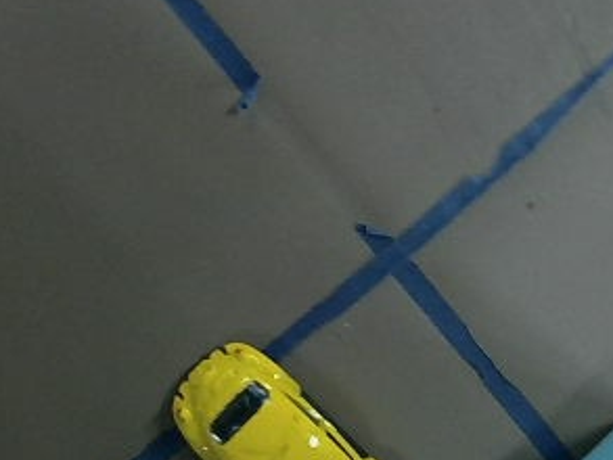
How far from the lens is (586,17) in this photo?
0.41 metres

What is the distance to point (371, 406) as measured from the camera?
39.4 cm

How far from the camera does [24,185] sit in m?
0.38

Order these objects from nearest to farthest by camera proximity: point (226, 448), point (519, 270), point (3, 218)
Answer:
point (226, 448)
point (3, 218)
point (519, 270)

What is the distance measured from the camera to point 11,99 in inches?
14.95

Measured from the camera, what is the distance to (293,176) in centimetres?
39.4

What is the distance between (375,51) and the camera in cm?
40.0

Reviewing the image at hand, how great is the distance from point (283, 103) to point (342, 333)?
96 millimetres

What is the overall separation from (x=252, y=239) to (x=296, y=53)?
7.7 cm

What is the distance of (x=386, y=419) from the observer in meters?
0.40

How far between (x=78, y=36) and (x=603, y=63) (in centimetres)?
21.4

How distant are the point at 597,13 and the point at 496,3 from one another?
0.04 meters

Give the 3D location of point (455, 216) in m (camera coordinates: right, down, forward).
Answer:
(0.061, -0.005, 0.402)

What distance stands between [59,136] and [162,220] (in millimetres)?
52

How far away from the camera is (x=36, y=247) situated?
37.9 cm

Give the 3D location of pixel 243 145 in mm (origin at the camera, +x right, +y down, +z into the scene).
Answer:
(-25, -34, 391)

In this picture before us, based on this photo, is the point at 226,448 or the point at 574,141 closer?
the point at 226,448

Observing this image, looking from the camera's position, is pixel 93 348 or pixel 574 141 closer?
pixel 93 348

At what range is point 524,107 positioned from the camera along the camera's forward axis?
1.336 ft

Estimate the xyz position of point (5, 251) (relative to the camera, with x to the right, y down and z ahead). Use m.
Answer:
(-0.119, 0.009, 0.377)

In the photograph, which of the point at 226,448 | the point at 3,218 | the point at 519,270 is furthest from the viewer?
the point at 519,270

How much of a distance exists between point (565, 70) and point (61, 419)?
0.820 ft
